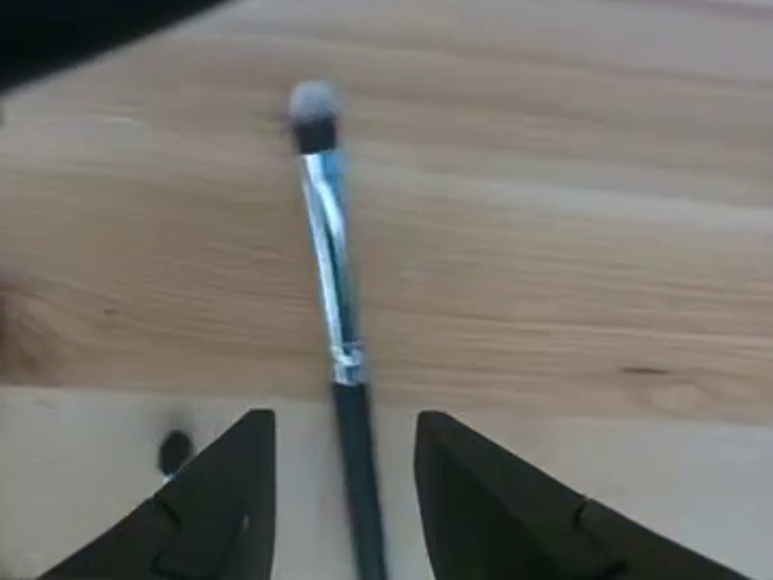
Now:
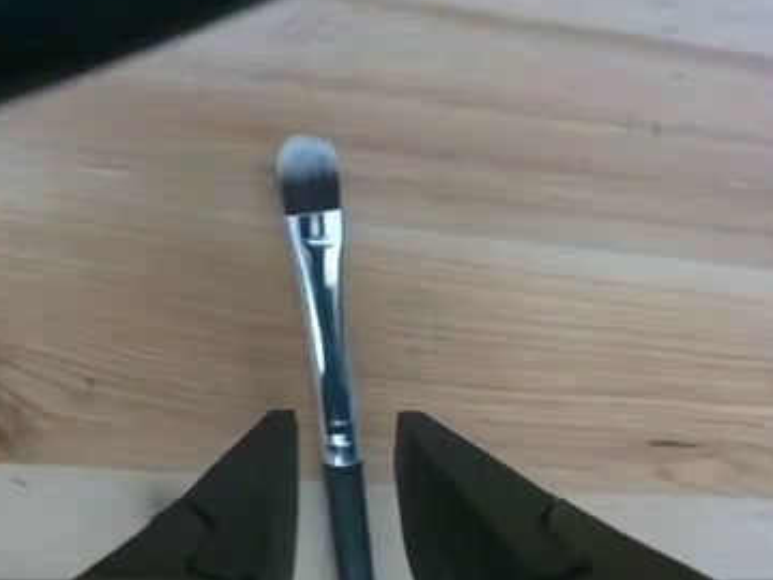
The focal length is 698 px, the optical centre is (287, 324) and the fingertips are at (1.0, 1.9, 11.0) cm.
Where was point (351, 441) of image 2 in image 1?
[356, 362]
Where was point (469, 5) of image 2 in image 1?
out of view
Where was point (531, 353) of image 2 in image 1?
[520, 285]
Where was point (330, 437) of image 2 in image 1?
[337, 357]
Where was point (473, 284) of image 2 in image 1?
[467, 220]
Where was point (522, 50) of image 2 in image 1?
[507, 2]
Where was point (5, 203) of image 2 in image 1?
[32, 148]
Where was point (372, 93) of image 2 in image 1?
[375, 44]
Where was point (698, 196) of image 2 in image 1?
[672, 137]
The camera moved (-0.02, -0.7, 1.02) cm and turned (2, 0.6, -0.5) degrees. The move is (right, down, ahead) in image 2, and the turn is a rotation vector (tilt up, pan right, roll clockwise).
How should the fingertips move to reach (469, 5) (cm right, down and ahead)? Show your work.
In image 1: out of view, so can't triangulate
Depth ~ 10.3 cm
Right of the camera = (x - centre x) * depth / focal length = (469 - 287) * 10.3 / 698 = 2.7 cm
Down from the camera = (y - centre y) * depth / focal length = (5 - 324) * 10.3 / 698 = -4.7 cm
Offset = (right, down, depth) - fingertips = (2.7, -4.7, 10.3) - (1.0, 1.9, 11.0) = (1.7, -6.6, -0.7) cm
Between the fingers? no
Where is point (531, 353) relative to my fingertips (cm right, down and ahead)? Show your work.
In image 1: (520, 285)
Lens distortion: small
Corrected for the turn = (520, 285) rotated by (-2, -0.6, 0.5) degrees = (512, 311)
Disparity in y = 311 - 353 = -42 px
Pixels from centre = 311 - 324 = -13 px
Depth = (focal length * move down - pixels from centre * move ahead) / disparity = (698 * (-0.7) - (-13) * 1.02) / (-42) = (-488.6 - (-13.26)) / (-42) = -475.34 / (-42) = 11.3 cm
Right of the camera = (x - centre x) * depth / focal length = (531 - 287) * 11.3 / 698 = 4.0 cm
Down from the camera = (y - centre y) * depth / focal length = (353 - 324) * 11.3 / 698 = 0.5 cm
Offset = (right, down, depth) - fingertips = (4.0, 0.5, 11.3) - (1.0, 1.9, 11.0) = (3.0, -1.4, 0.3) cm
Between the fingers? maybe
